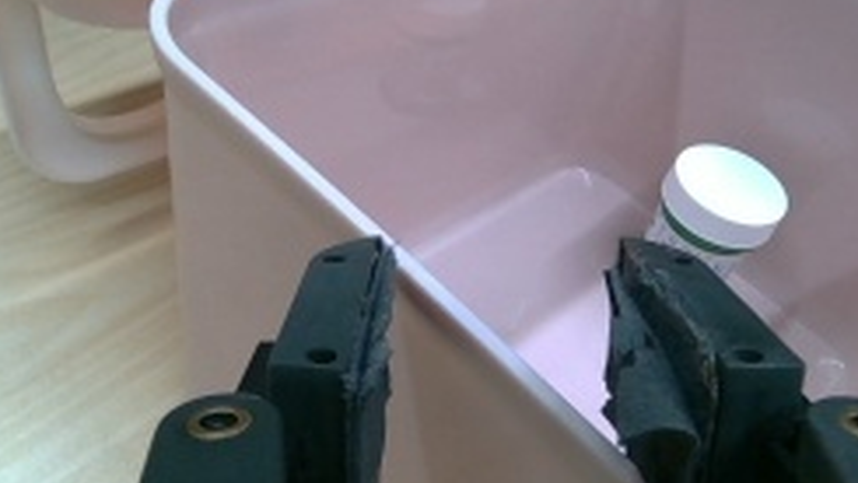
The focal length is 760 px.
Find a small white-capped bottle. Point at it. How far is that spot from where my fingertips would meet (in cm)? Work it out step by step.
Where the fingertips would meet: at (507, 309), depth ~ 11.2 cm
Small white-capped bottle: at (719, 194), depth ~ 25.4 cm
Ahead = object depth - fingertip depth = 25.4 - 11.2 = 14.2 cm
Right of the fingertips ~ 8.5 cm
Down from the fingertips ~ -3.0 cm
Straight-line distance = sqrt(ahead**2 + right**2 + down**2) = sqrt(14.2**2 + 8.5**2 + (-3.0)**2) = 16.8 cm
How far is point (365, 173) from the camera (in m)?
0.23
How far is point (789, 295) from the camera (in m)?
0.29
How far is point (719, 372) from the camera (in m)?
0.07
